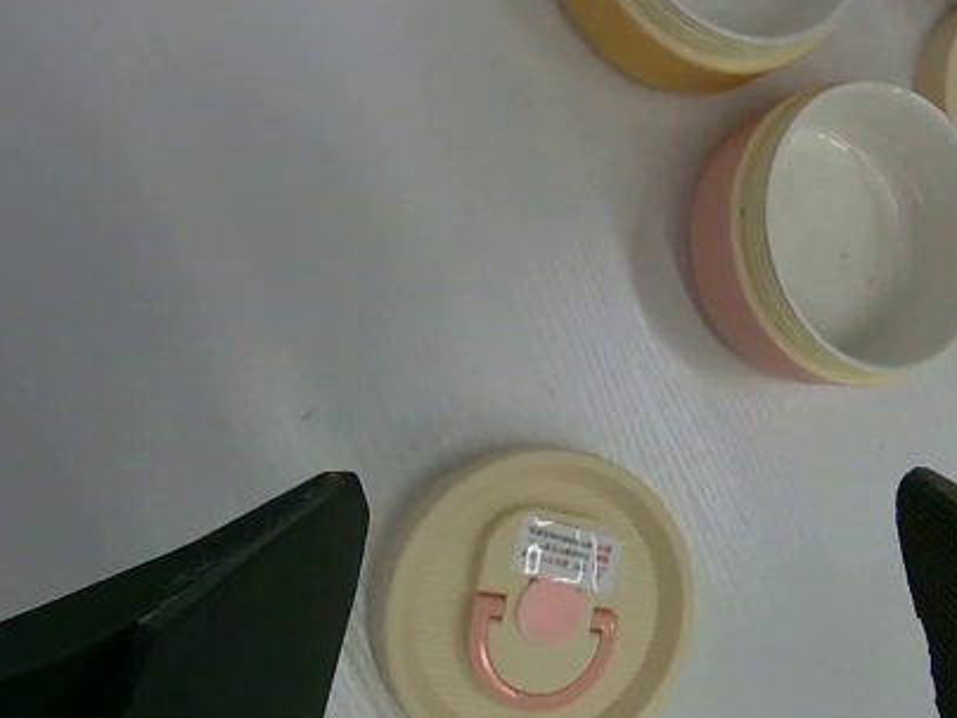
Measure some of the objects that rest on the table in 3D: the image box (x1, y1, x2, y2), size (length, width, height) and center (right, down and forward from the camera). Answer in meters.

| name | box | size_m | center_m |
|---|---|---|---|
| pink bowl | [689, 114, 827, 384] | [0.099, 0.033, 0.032] | [0.097, -0.038, 0.348] |

